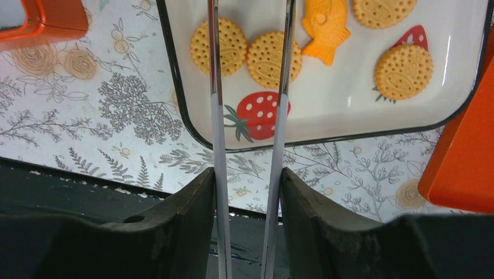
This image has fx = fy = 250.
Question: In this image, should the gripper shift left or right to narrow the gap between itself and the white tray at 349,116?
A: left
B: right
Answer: B

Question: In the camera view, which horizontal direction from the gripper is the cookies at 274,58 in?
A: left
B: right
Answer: B

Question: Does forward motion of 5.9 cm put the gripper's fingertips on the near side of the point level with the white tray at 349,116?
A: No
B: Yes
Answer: B

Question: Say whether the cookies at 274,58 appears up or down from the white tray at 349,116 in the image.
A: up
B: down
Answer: A

